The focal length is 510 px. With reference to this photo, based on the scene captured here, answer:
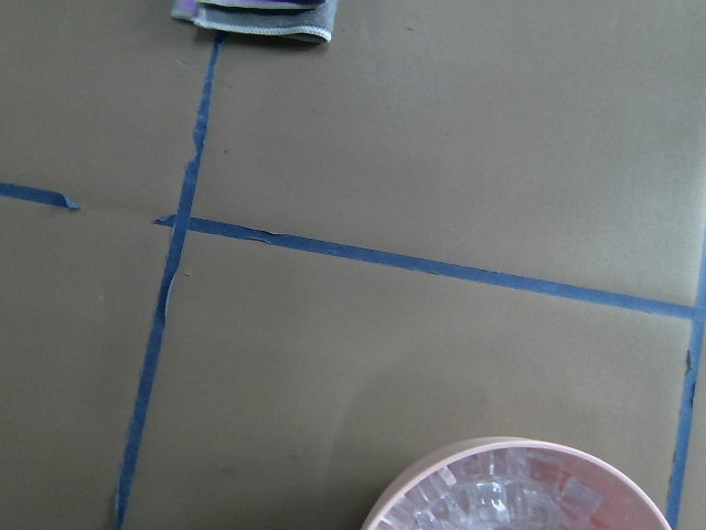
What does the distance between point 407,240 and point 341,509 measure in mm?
204

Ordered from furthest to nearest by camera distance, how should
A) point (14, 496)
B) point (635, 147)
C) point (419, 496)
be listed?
point (635, 147), point (14, 496), point (419, 496)

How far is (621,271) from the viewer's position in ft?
1.300

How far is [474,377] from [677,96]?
277 mm

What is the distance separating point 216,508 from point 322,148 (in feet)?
0.904

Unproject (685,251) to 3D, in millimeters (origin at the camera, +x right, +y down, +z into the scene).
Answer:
(260, -9, 400)

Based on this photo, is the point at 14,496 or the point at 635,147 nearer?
the point at 14,496

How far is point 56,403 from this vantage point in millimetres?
366

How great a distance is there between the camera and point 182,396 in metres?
0.372

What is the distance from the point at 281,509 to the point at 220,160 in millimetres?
261

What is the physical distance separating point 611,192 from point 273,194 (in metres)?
0.263

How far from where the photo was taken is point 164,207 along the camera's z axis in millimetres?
378

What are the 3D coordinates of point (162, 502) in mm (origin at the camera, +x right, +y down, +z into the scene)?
(-138, 173, 367)

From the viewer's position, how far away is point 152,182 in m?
0.379

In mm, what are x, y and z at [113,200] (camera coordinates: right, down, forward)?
(-178, -46, 376)

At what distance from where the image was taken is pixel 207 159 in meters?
0.382

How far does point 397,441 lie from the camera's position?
37.9cm

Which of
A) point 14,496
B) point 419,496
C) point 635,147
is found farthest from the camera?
point 635,147

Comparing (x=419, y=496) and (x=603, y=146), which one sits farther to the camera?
(x=603, y=146)

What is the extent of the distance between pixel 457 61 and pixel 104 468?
1.319 feet

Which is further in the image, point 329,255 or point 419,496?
point 329,255

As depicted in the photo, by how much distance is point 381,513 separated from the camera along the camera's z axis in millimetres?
278

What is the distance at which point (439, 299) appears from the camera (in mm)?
387
